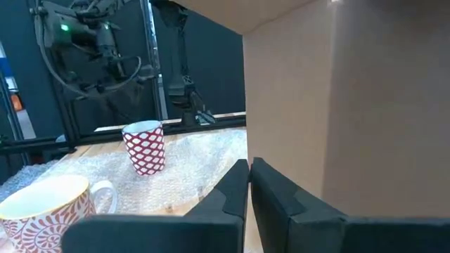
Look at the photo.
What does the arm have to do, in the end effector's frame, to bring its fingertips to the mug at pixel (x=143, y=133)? left: 18.3 cm, down: 12.0 cm and forward: 33.5 cm
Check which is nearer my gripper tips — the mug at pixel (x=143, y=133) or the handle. handle
